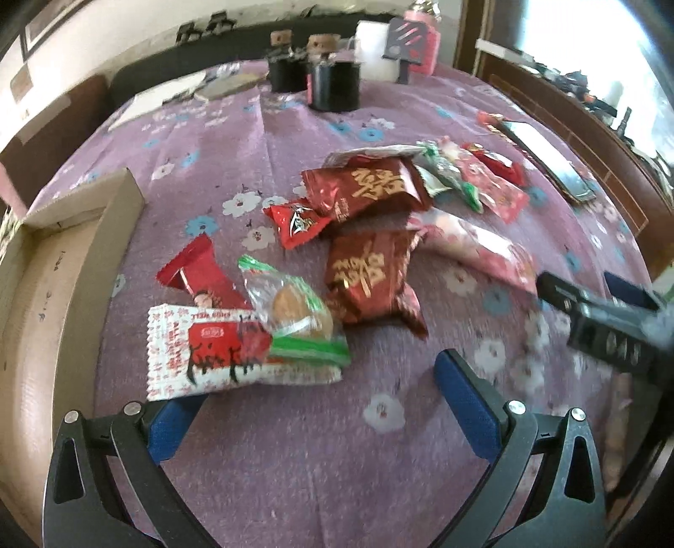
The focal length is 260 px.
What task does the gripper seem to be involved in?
It seems to be picking up wrapped snacks from the table, perhaps to put them in the open cardboard container.
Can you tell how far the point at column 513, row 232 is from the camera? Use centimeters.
Measured from the camera, the point at column 513, row 232 is 15.4 cm away.
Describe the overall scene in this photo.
A table covered with a purple floral cloth holds a pile of wrapped snacks in red, brown, white, pink and green packaging. An open cardboard container sits at the left, a phone lies at the right, and dark jars with cork-like tops stand toward the back. Black gripper fingers with blue pads reach in from the bottom of the view.
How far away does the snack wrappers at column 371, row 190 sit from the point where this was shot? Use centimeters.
The camera's distance to the snack wrappers at column 371, row 190 comes out to 14.3 cm.
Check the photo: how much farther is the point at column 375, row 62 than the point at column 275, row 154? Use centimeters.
Relative to the point at column 275, row 154, the point at column 375, row 62 is further back by 9.0 cm.
